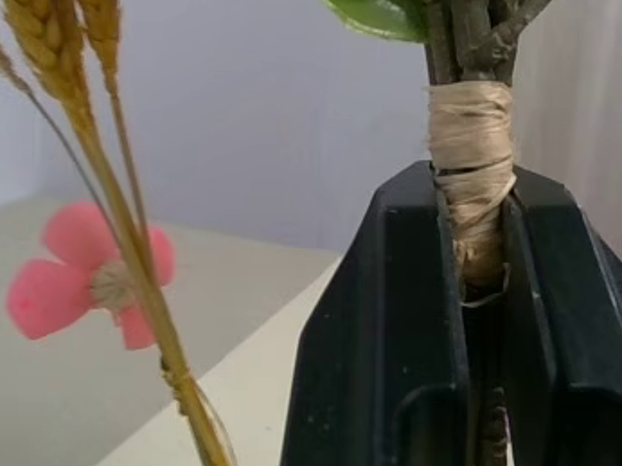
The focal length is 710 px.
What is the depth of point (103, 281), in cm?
19.0
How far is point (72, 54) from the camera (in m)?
0.176
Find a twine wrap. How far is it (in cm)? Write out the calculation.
Location: (470, 114)
Endpoints: (469, 81), (477, 284)
Size in pixels = sqrt((477 - 469)**2 + (284 - 81)**2) = 203 px
Real size ~ 2.5 cm
Depth = focal length * real size / size in pixels = 710 * 2.5 / 203 = 8.7 cm
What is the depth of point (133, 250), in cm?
18.8
